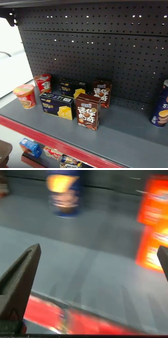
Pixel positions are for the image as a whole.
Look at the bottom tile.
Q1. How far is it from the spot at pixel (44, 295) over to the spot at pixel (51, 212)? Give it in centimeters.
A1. 24.5 centimeters.

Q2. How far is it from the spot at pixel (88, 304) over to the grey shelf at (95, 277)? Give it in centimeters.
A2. 5.0 centimeters.

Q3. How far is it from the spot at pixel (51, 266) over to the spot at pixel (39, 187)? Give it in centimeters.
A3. 28.7 centimeters.

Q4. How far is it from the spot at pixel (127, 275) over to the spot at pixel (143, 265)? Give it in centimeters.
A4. 4.1 centimeters.

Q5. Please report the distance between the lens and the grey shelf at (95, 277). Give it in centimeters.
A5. 26.1 centimeters.

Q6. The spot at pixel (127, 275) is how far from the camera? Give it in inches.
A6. 10.3 inches.

